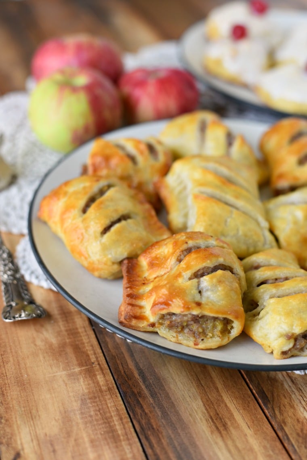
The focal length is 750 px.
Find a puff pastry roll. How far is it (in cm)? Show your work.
Location: (101, 222)
Edges: (43, 199), (165, 237)
Span in pixels = √((165 − 43)² + (237 − 199)²) = 128 px
Actual span ≈ 8.1 cm
Depth = focal length × actual span ÷ span in pixels = 750 × 8.1 ÷ 128 = 47.5 cm
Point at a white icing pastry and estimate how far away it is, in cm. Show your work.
Location: (240, 57)
Edges: (205, 47), (267, 64)
Span in pixels = √((267 − 205)² + (64 − 47)²) = 64 px
Actual span ≈ 5.7 cm
Depth = focal length × actual span ÷ span in pixels = 750 × 5.7 ÷ 64 = 66.8 cm
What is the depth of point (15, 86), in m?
0.705
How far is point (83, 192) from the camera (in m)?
0.484
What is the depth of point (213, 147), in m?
0.548
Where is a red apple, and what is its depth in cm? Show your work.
Location: (73, 108)
Edges: (30, 122), (118, 92)
Span in pixels = √((118 − 30)² + (122 − 92)²) = 93 px
Actual span ≈ 7.4 cm
Depth = focal length × actual span ÷ span in pixels = 750 × 7.4 ÷ 93 = 59.7 cm
